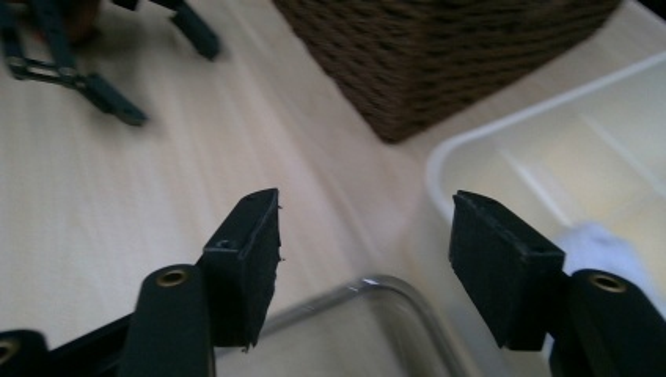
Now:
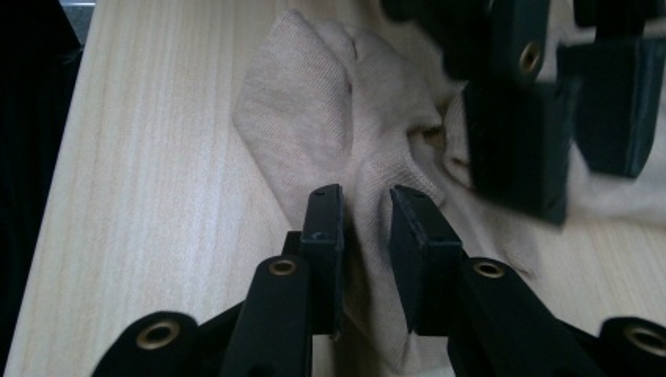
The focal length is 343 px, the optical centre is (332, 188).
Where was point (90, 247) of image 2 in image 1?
out of view
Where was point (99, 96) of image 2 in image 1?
out of view
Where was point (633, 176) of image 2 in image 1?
moved
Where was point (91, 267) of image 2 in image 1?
out of view
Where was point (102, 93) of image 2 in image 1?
out of view
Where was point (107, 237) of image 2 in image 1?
out of view
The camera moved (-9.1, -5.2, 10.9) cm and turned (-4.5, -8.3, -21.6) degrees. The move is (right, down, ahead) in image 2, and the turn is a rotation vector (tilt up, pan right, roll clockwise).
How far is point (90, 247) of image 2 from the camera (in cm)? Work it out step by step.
In image 1: out of view, so can't triangulate
Depth ≈ 10.9 cm
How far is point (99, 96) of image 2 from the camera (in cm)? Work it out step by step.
In image 1: out of view, so can't triangulate
Depth ≈ 13.1 cm
